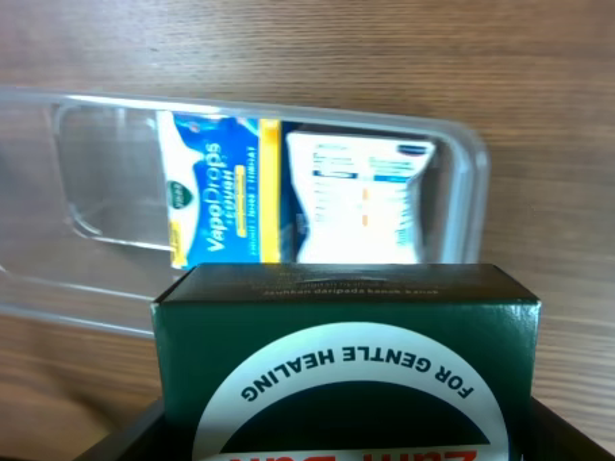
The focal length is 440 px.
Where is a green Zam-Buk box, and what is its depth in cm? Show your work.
Position in the image: (349, 371)
Opposite edges: (161, 375), (531, 375)
Size in the image = 531 - 161 = 370 px
True size ~ 6.2 cm
Depth = focal length * true size / size in the image = 440 * 6.2 / 370 = 7.4 cm
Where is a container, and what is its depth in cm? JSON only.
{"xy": [52, 248], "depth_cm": 36.3}
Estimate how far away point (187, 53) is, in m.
0.286
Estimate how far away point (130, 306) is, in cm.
37.1
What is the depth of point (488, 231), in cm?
29.5
